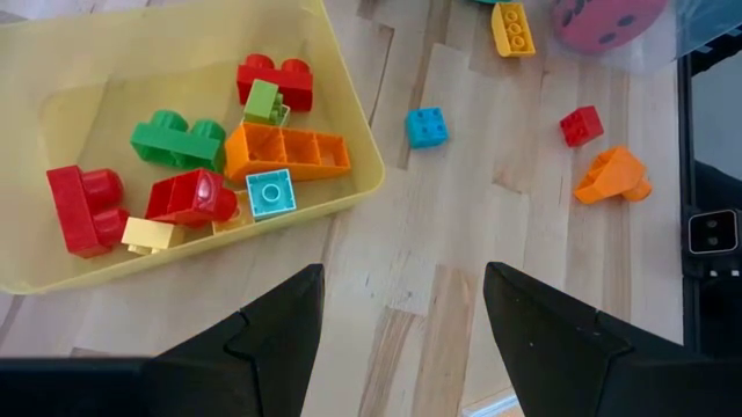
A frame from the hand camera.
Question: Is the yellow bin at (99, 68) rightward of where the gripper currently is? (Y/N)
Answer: N

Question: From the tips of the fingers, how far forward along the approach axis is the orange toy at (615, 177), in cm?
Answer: about 27.0 cm

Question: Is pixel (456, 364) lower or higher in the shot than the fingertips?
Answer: lower

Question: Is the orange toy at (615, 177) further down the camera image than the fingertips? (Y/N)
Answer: N

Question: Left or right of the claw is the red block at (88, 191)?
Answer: left

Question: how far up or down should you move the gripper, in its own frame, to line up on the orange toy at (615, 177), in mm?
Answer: 40 mm down

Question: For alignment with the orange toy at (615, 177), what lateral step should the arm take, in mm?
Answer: 232 mm to the right

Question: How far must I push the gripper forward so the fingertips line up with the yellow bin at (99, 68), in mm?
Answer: about 245 mm

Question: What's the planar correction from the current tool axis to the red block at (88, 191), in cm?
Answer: 22.4 cm to the left, 2.5 cm down

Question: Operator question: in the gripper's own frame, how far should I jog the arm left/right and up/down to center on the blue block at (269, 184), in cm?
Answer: 9.1 cm to the left, 2.3 cm down

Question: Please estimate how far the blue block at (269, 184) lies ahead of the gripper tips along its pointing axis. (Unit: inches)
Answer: about 7.1 in

